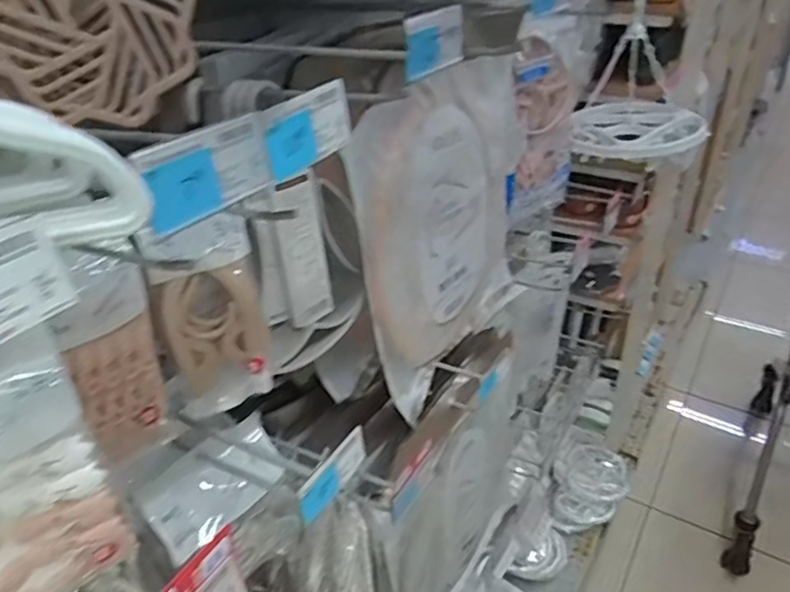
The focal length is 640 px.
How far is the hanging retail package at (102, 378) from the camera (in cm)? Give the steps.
Endpoints: (87, 268), (127, 466)
Actual span ≈ 14.7 cm
Apparent span = √((127 - 87)² + (466 - 268)²) = 202 px
Distance = focal length · actual span / apparent span = 640 · 14.7 / 202 = 46.6 cm
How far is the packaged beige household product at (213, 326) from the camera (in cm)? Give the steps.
Endpoints: (189, 226), (231, 408)
Actual span ≈ 15.0 cm
Apparent span = √((231 - 189)² + (408 - 226)²) = 187 px
Distance = focal length · actual span / apparent span = 640 · 15.0 / 187 = 51.3 cm
